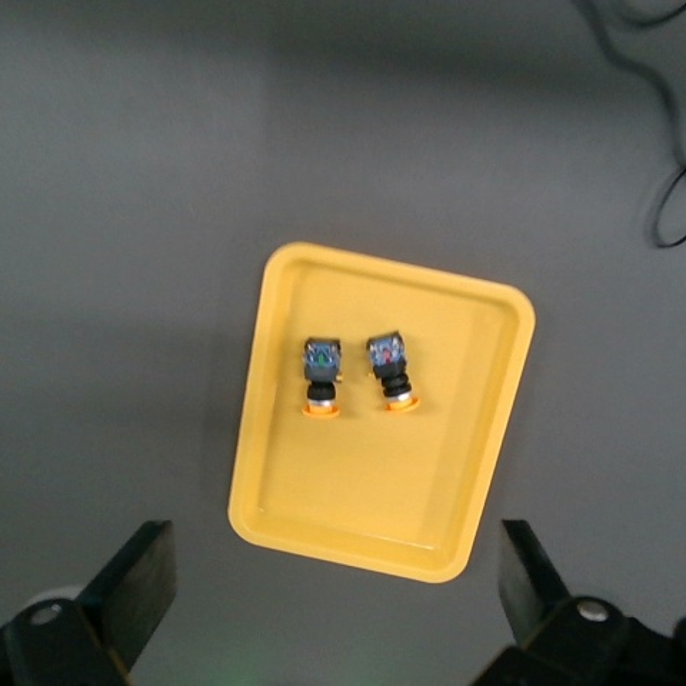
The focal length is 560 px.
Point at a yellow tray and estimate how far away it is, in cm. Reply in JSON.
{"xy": [376, 489], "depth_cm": 61.6}
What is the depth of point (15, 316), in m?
0.599
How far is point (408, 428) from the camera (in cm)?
59.6
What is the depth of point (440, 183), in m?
0.535
